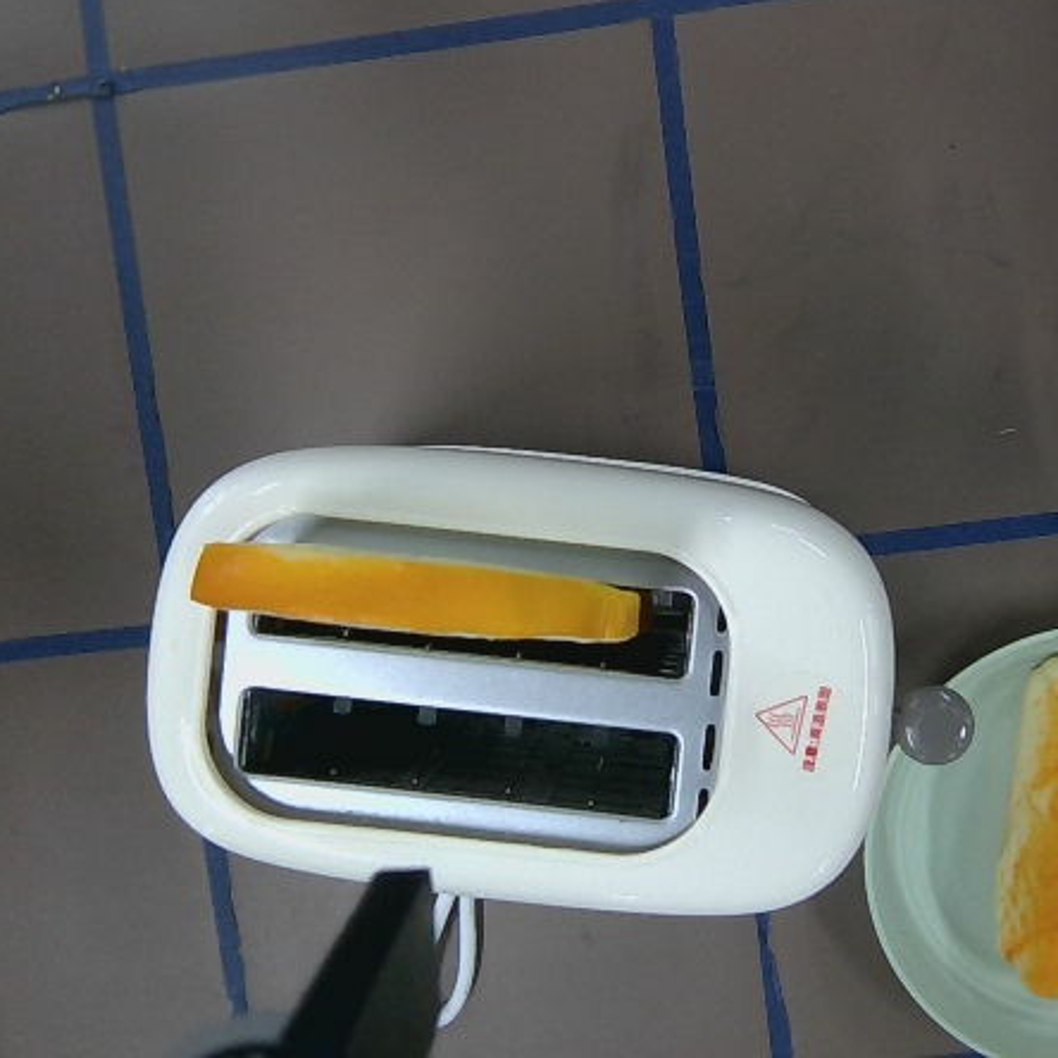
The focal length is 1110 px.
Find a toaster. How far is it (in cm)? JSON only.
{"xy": [689, 766], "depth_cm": 32.6}
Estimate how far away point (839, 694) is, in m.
0.32
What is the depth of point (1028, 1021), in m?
0.48
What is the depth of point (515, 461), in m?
0.34
